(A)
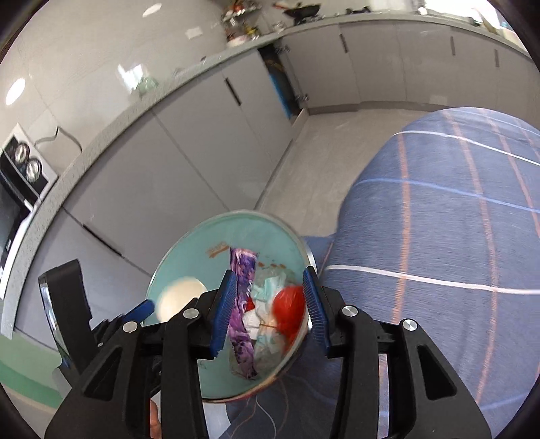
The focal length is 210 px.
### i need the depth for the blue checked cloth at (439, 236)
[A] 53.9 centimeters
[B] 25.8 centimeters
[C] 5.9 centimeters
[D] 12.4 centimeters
D

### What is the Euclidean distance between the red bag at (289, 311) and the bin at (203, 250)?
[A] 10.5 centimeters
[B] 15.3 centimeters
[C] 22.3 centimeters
B

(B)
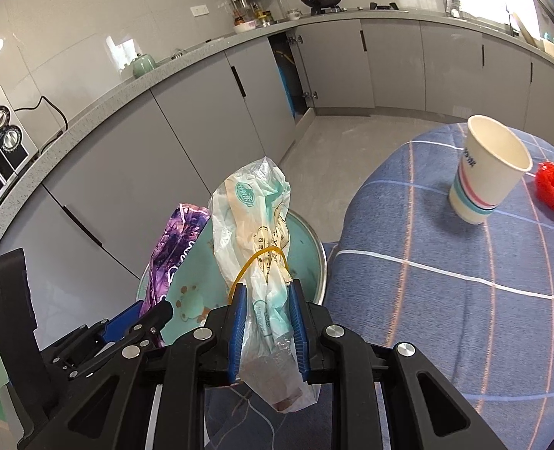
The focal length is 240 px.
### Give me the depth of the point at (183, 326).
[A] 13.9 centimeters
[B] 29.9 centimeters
B

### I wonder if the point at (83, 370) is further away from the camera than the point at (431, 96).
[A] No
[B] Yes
A

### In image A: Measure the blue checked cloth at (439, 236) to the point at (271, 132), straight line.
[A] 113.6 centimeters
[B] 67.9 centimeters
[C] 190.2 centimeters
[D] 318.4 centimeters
A

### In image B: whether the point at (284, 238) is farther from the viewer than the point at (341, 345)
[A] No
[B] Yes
B

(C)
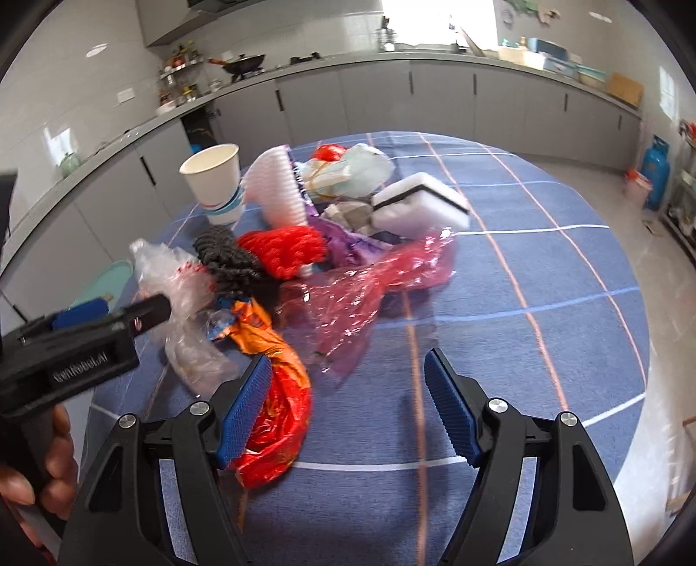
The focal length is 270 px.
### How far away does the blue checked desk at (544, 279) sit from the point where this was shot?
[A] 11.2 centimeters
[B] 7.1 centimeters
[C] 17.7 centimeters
C

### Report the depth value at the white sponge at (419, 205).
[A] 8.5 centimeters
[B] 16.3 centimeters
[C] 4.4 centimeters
B

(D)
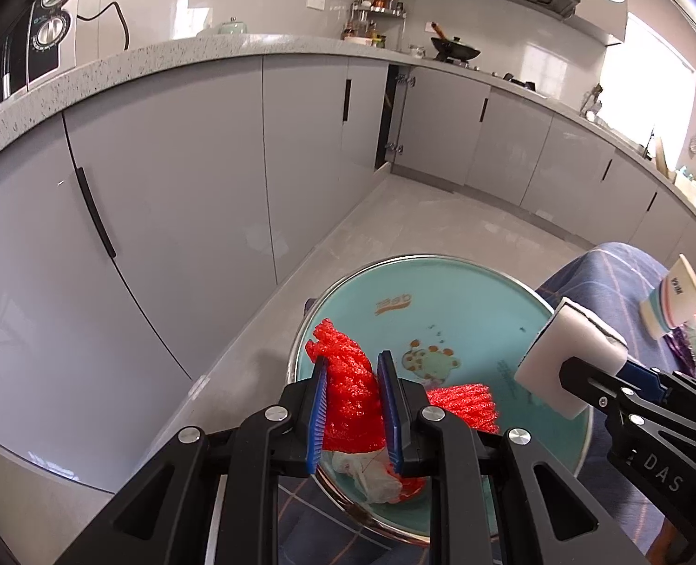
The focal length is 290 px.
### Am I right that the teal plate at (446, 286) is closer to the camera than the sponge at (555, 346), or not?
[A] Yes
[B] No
B

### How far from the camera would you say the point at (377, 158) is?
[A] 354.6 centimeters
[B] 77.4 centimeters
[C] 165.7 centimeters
C

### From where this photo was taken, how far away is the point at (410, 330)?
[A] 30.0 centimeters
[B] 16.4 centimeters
A

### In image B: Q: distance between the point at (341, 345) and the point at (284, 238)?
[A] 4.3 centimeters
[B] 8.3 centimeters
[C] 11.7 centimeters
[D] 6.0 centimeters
B

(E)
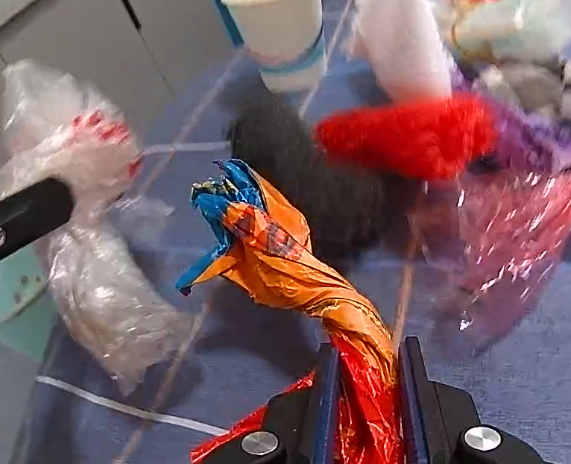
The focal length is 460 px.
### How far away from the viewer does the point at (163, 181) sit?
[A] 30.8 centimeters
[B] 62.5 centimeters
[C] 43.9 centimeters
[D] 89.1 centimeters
A

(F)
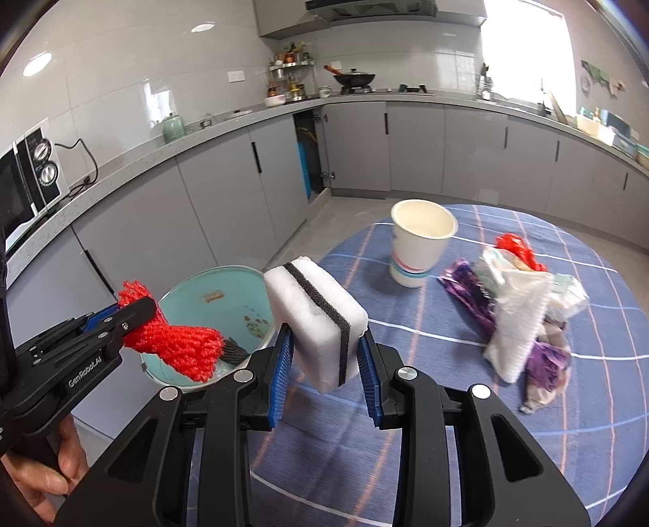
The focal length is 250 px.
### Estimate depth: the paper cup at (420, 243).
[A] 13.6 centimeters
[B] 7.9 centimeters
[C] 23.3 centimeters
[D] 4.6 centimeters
C

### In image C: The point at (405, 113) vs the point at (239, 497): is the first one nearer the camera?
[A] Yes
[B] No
B

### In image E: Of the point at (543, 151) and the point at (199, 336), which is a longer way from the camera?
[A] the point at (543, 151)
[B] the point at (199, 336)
B

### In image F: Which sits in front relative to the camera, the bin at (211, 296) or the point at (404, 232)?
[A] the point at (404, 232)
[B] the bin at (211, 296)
A

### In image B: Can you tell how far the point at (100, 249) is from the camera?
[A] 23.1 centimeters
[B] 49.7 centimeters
B

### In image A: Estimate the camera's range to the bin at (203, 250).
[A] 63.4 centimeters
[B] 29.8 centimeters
B

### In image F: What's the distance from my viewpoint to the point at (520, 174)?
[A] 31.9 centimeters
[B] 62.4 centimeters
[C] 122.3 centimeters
C

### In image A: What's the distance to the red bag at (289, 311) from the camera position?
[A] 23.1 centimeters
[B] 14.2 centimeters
A

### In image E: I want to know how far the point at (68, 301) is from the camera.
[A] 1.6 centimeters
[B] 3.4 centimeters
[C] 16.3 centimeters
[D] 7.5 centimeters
C

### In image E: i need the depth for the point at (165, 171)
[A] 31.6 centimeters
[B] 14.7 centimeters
A

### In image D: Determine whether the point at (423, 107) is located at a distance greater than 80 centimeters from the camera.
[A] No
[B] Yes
B

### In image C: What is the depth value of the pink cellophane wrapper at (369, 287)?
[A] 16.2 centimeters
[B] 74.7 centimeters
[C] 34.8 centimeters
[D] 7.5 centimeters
A

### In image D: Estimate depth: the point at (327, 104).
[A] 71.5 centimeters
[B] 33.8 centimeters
A

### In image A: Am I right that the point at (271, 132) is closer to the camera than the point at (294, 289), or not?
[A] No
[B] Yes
A

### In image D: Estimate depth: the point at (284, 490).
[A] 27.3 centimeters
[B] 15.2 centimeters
A

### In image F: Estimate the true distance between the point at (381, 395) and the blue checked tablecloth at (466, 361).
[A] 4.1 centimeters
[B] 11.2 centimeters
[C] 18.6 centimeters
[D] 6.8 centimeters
C

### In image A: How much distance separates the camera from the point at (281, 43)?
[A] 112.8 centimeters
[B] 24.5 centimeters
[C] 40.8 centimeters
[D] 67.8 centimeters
A

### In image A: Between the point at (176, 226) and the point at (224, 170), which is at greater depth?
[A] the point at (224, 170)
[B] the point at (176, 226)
A

